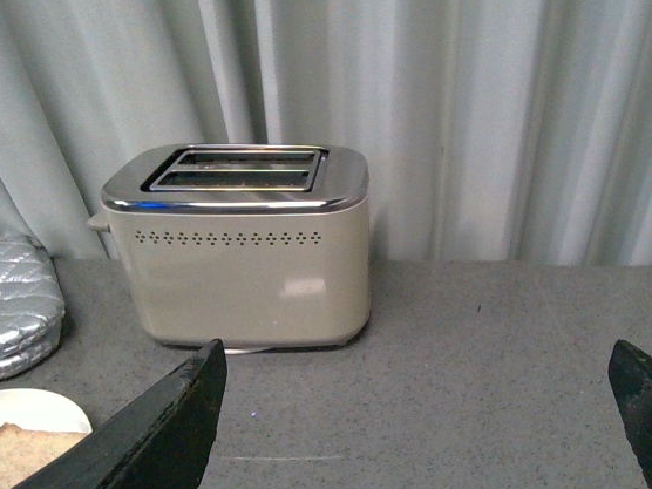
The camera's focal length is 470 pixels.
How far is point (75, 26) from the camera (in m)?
0.527
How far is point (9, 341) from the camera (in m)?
0.461
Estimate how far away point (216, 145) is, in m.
0.529
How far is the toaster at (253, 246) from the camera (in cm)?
44.6
